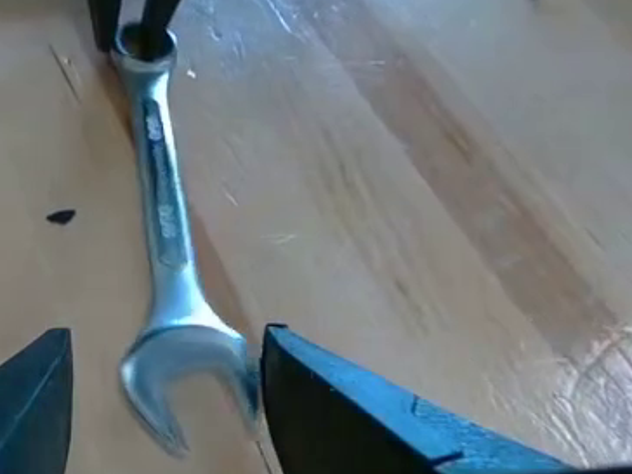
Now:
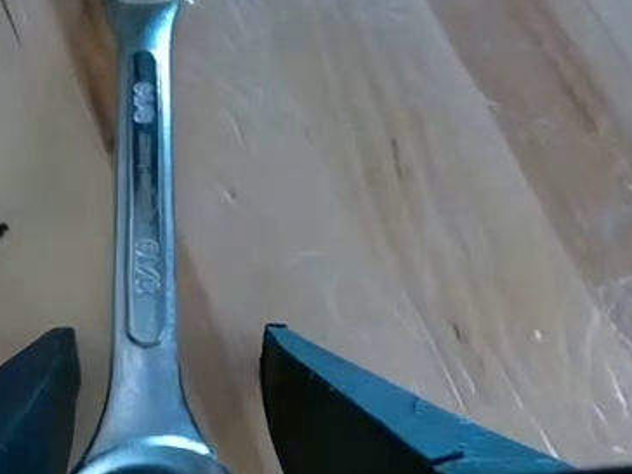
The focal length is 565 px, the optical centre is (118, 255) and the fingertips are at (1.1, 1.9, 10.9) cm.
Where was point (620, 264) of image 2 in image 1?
[505, 250]
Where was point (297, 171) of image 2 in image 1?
[276, 181]
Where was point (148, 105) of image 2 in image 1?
[157, 129]
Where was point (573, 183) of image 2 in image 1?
[464, 196]
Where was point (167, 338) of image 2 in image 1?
[188, 265]
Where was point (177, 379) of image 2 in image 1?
[198, 287]
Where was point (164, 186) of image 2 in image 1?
[173, 177]
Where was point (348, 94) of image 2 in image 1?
[306, 135]
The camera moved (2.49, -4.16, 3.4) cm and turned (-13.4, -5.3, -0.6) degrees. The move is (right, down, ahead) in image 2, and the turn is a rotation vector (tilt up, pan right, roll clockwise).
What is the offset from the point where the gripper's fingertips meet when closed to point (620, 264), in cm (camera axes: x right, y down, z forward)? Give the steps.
Match in image 1: (505, 250)
Lens distortion: small
With the camera's turn undone = (505, 250) rotated by (13.4, 5.3, 0.6) degrees = (602, 114)
Disparity in y = 114 - 264 = -150 px
Pixels from centre = 114 - 255 = -141 px
Depth = (focal length * move down - pixels from centre * move ahead) / disparity = (565 * (-4.16) - (-141) * 3.4) / (-150) = (-2350.4 - (-479.4)) / (-150) = -1871 / (-150) = 12.5 cm
Right of the camera = (x - centre x) * depth / focal length = (620 - 118) * 12.5 / 565 = 11.1 cm
Down from the camera = (y - centre y) * depth / focal length = (264 - 255) * 12.5 / 565 = 0.2 cm
From the fingertips = (right, down, depth) - fingertips = (11.1, 0.2, 12.5) - (1.1, 1.9, 10.9) = (10.0, -1.7, 1.6) cm
Between the fingers? no
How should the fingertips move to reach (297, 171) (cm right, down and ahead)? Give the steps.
Match in image 1: (276, 181)
Lens distortion: small
With the camera's turn undone = (276, 181) rotated by (13.4, 5.3, 0.6) degrees = (348, 37)
Disparity in y = 37 - 171 = -134 px
Pixels from centre = 37 - 255 = -218 px
Depth = (focal length * move down - pixels from centre * move ahead) / disparity = (565 * (-4.16) - (-218) * 3.4) / (-134) = (-2350.4 - (-741.2)) / (-134) = -1609.2 / (-134) = 12.0 cm
Right of the camera = (x - centre x) * depth / focal length = (297 - 118) * 12.0 / 565 = 3.8 cm
Down from the camera = (y - centre y) * depth / focal length = (171 - 255) * 12.0 / 565 = -1.8 cm
From the fingertips = (right, down, depth) - fingertips = (3.8, -1.8, 12.0) - (1.1, 1.9, 10.9) = (2.7, -3.7, 1.1) cm
Between the fingers? no
